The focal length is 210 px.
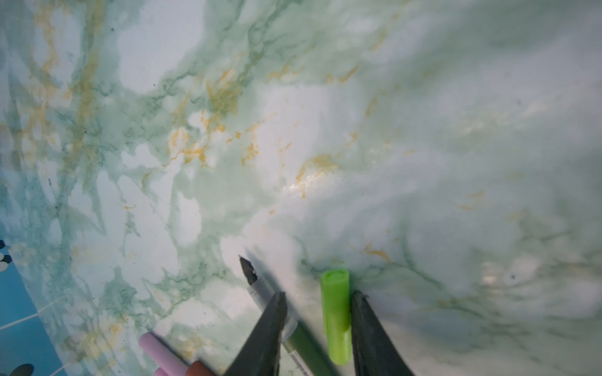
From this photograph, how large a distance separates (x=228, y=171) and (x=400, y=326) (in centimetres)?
10.7

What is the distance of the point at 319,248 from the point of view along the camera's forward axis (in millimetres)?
99

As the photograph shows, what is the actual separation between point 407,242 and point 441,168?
2.9 centimetres

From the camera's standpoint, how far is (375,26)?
0.071 meters

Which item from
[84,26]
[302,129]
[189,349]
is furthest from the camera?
[189,349]

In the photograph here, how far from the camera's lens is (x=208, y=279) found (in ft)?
0.460

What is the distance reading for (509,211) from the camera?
0.218 feet

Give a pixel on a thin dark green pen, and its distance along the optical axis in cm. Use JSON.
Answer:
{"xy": [303, 348], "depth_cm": 10.5}

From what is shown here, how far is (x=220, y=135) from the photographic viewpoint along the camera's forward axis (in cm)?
10.9

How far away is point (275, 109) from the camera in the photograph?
0.304 ft

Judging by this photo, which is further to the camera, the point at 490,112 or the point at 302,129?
the point at 302,129

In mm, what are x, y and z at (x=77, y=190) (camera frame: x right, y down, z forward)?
(-223, 6, 194)

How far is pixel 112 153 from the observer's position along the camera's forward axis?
15.7cm

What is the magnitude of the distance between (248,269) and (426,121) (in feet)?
0.348

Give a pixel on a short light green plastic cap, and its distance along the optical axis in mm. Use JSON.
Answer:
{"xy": [335, 315], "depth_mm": 93}

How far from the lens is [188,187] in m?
0.129

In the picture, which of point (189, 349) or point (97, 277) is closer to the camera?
point (189, 349)

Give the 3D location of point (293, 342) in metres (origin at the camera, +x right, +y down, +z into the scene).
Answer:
(-0.013, 0.075, 0.105)

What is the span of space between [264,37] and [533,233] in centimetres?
11.7
